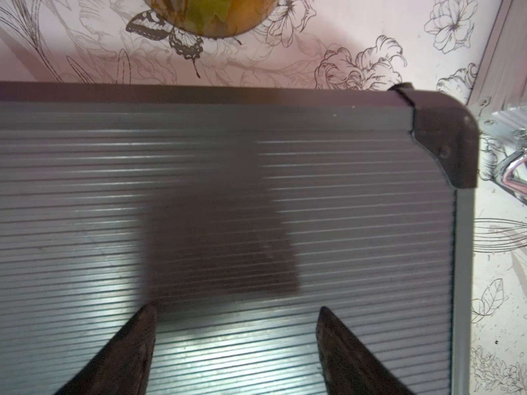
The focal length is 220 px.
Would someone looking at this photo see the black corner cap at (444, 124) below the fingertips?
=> No.
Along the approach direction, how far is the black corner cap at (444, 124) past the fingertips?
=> ~5.1 cm.
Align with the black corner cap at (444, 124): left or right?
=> Right.
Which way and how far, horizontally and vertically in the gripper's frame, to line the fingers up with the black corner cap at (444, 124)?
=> Right 10.3 cm, then up 6.7 cm.
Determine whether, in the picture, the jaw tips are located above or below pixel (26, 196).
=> Below.
